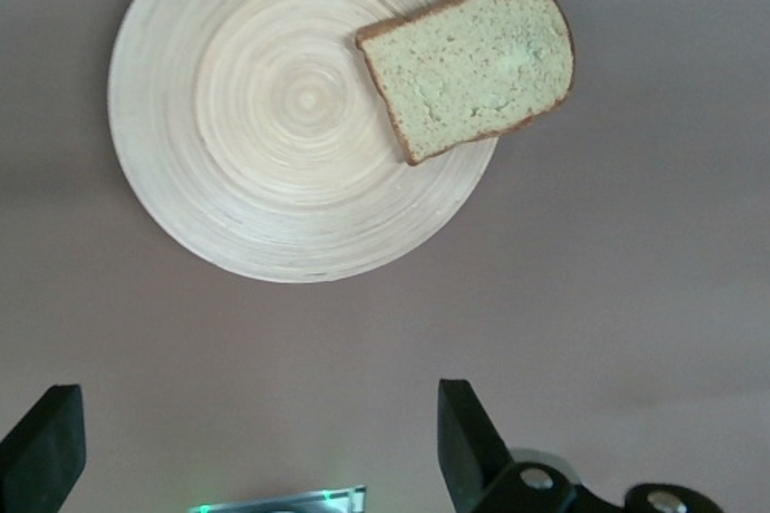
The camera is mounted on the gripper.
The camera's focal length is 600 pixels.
Input: In the wrist cam view, is the bread at (463, 71) up or down from where the gripper points, and by how much?
A. down by 0.108 m B. up by 0.108 m
Output: B
Input: Tell me whether the plate at (257, 146) is left or right of the end effector.
A. right B. left
Output: B
Input: how far till the fingertips are even with the plate at (257, 146)
A. 0.654 m B. 0.331 m C. 0.085 m D. 0.167 m
Output: B
Input: Operator question: is the bread at (463, 71) on the right of the gripper?
A. No B. Yes
Output: B
